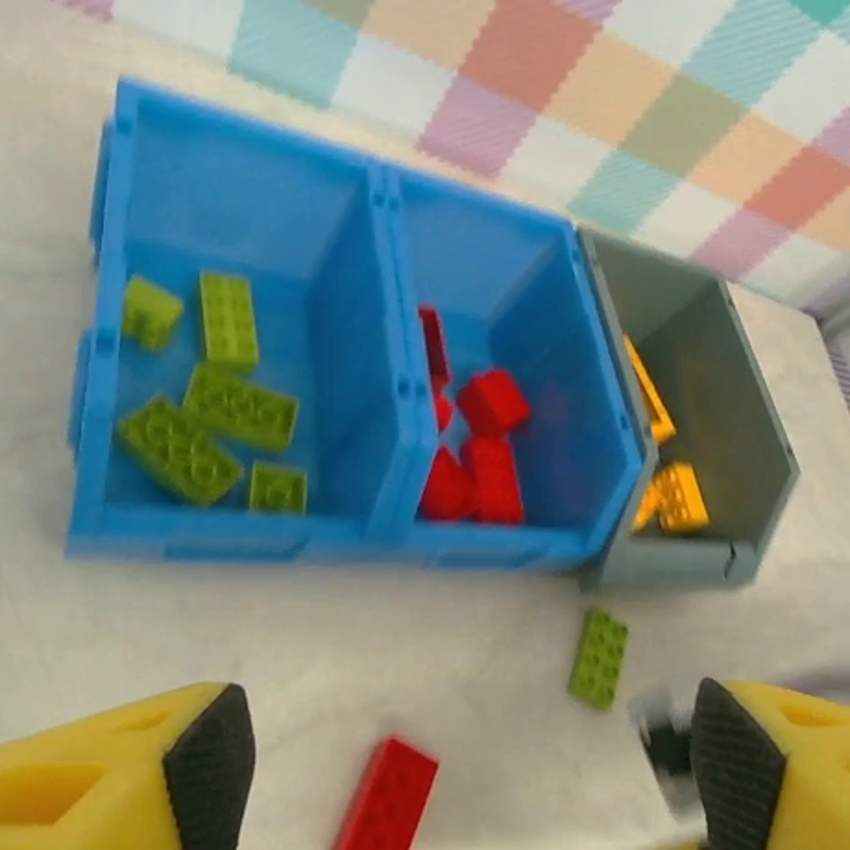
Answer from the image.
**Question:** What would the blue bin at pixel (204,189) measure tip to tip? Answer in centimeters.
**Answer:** 24.5

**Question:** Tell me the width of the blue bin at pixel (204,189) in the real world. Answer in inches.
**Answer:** 6.0

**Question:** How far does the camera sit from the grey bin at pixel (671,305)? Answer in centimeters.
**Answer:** 61.6

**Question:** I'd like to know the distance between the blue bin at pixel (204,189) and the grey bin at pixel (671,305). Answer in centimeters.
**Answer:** 38.0

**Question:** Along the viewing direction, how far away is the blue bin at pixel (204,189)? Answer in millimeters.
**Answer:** 438

